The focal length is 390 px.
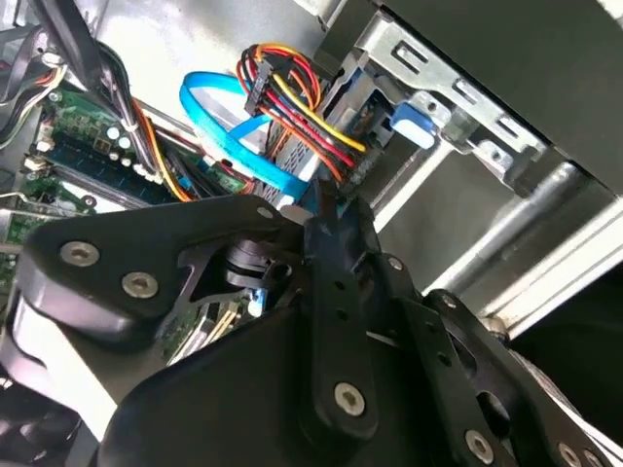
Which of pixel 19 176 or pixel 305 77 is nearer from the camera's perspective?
pixel 305 77

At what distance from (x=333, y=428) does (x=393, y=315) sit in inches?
1.83

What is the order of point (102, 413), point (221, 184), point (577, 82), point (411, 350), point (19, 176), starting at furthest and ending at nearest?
1. point (19, 176)
2. point (221, 184)
3. point (577, 82)
4. point (411, 350)
5. point (102, 413)

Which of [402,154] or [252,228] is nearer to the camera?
[252,228]

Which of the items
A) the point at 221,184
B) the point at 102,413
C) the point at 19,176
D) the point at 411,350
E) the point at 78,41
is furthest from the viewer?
the point at 19,176

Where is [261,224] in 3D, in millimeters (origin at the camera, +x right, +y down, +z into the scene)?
(-13, -2, 106)

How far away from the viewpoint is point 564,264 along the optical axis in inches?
16.04

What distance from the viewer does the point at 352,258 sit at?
132mm

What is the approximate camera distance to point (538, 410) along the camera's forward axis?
0.09m

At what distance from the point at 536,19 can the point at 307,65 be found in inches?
3.94

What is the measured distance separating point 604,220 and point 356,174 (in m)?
0.35

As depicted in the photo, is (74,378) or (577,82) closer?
(74,378)

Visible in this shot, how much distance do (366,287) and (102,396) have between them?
7.8 cm

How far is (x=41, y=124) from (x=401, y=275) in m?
0.29

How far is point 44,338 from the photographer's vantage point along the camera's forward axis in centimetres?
6.7

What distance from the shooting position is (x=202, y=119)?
0.16 m

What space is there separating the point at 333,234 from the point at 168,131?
0.22 meters

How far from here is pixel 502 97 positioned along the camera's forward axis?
0.410ft

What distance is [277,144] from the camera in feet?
0.78

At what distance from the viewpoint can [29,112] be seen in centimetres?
27.4

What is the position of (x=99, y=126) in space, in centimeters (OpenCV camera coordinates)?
(-15.3, -7.7, 28.0)

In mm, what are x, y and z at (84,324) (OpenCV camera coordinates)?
(-38, 16, 65)

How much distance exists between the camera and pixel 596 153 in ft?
0.45
